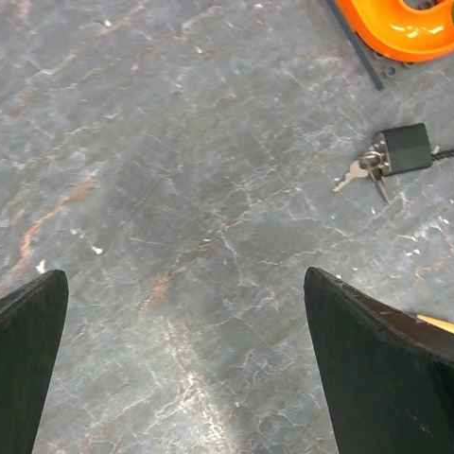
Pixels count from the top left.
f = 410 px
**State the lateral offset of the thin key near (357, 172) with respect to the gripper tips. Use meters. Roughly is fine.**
right 0.13 meters

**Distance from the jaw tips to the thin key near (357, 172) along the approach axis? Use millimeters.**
~147 millimeters

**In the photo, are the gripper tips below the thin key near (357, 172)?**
yes

